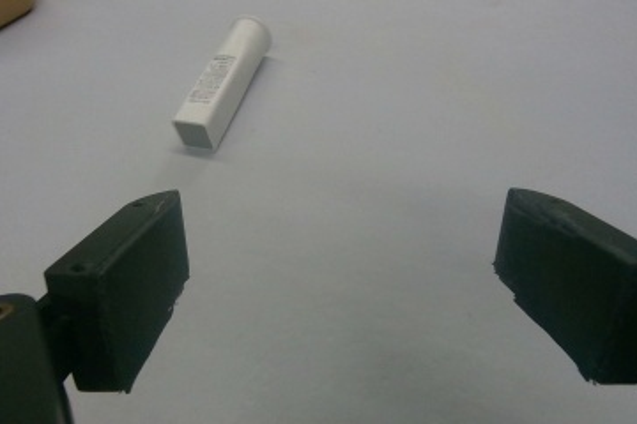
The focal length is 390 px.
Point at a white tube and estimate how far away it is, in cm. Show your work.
Pixel: (222, 82)
Edges: (201, 71), (243, 94)
Span in the image = √((243 - 201)² + (94 - 71)²) = 48 px
True span ≈ 2.5 cm
Distance = focal length × true span / span in the image = 390 × 2.5 / 48 = 20.3 cm
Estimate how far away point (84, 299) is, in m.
0.065
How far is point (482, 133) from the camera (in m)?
0.200
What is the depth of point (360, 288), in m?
0.153
